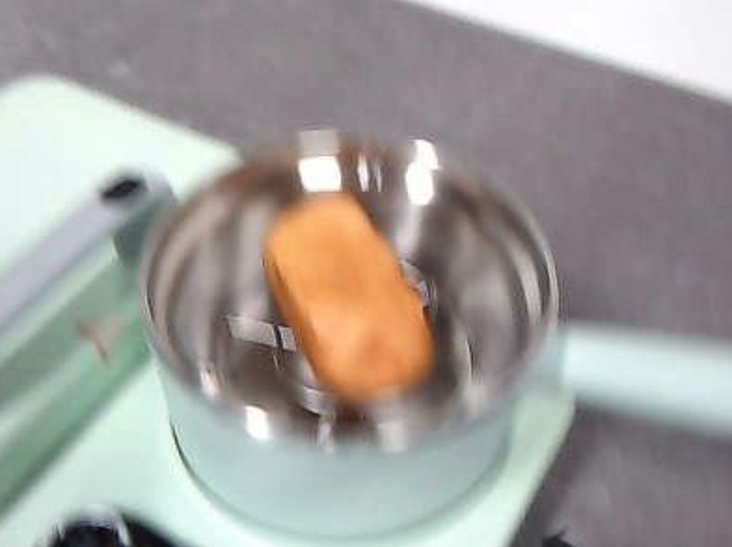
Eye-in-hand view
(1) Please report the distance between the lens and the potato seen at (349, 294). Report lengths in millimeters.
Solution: It's roughly 320 mm from the lens.
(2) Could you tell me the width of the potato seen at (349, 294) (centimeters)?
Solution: Probably around 4.9 cm.
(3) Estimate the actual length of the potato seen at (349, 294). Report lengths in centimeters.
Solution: My estimate is 9.2 cm.
